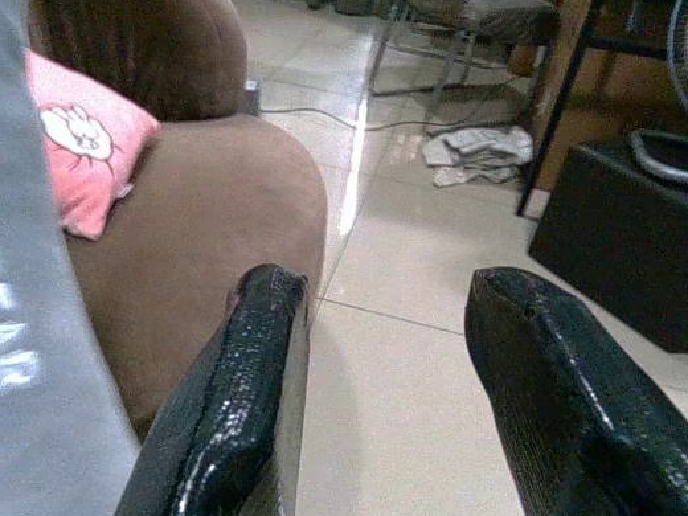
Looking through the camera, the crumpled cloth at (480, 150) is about 61.0 inches away.
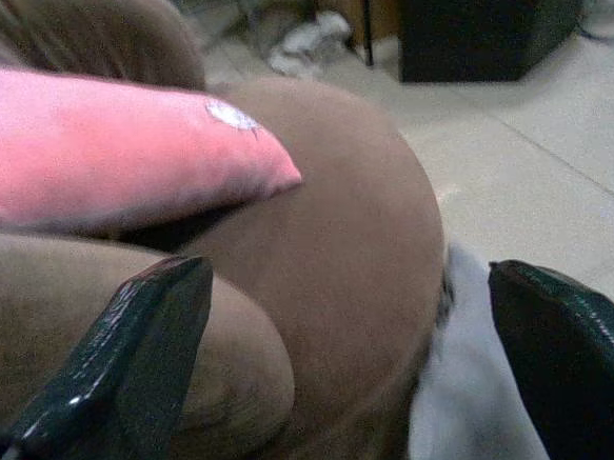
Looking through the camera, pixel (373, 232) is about 20.8 inches away.
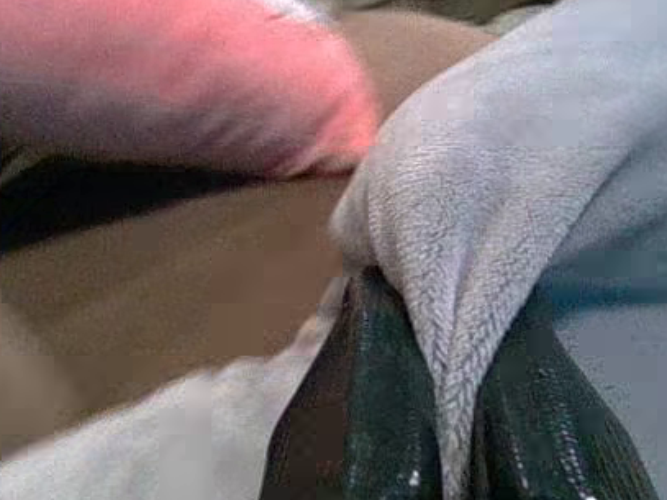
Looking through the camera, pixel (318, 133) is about 15.3 inches away.
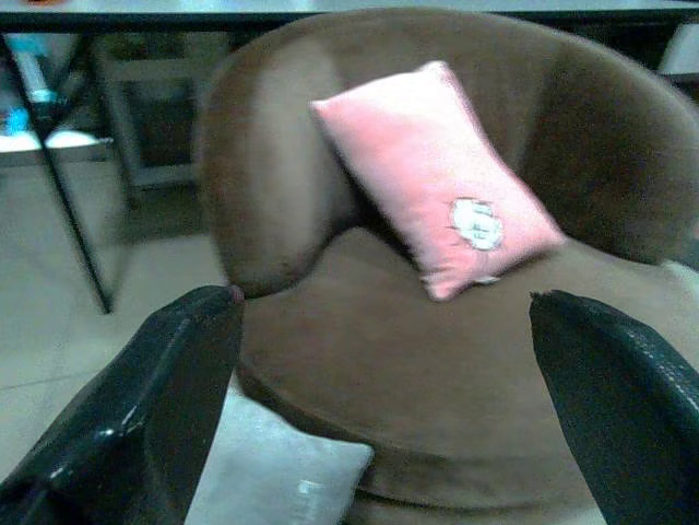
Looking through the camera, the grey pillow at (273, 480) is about 20.7 inches away.
